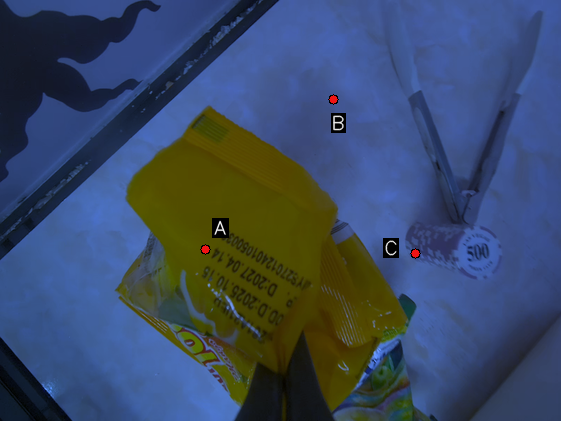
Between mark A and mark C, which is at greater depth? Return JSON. {"answer": "mark C"}
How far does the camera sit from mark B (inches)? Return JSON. {"answer_in": 10.0}
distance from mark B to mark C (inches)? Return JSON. {"answer_in": 6.8}
